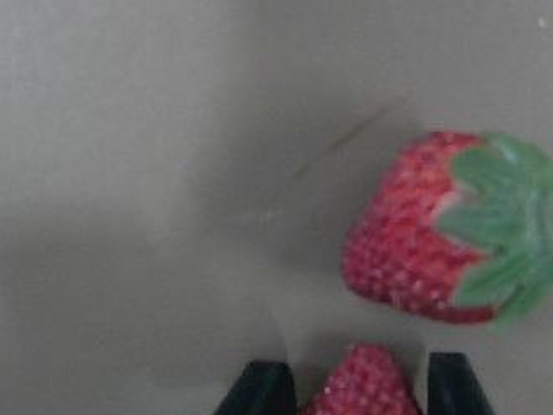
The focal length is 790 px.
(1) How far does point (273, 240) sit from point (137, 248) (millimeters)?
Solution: 24
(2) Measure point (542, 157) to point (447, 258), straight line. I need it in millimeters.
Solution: 23
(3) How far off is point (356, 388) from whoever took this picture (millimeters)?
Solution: 137
